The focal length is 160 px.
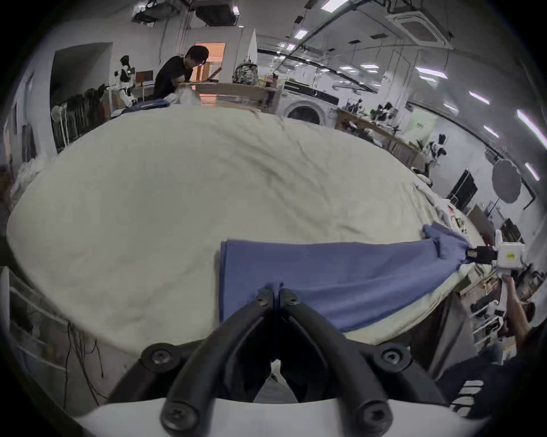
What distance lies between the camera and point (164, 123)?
17.05 inches

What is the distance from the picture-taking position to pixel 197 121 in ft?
1.593

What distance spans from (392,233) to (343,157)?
0.351m

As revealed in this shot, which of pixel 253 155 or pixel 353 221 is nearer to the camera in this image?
pixel 353 221

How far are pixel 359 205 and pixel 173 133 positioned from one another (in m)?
0.537

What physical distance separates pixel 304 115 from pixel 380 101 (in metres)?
6.068

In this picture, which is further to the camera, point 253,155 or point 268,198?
point 253,155

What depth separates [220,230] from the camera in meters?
0.204

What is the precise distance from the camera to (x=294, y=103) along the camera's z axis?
4.254 feet

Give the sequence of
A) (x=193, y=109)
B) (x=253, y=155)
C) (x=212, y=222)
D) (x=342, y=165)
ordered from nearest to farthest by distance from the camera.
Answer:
(x=212, y=222) < (x=253, y=155) < (x=342, y=165) < (x=193, y=109)

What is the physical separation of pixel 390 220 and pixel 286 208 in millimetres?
264

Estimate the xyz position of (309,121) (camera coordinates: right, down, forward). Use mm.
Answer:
(368, -1017, 1466)

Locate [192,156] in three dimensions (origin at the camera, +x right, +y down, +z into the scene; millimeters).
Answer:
(-172, -132, 301)

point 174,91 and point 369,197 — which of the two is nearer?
point 369,197

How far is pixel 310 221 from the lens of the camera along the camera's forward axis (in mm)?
253

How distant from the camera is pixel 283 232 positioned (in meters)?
0.225

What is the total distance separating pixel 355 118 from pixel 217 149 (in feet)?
5.742

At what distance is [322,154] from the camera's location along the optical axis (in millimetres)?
486

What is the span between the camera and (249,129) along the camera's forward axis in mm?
505

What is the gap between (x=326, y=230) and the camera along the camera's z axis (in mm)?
247

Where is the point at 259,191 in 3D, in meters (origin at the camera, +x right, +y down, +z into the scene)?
(-0.024, -0.047, 0.272)

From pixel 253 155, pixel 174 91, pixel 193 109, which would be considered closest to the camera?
pixel 253 155

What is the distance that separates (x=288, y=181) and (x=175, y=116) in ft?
1.981
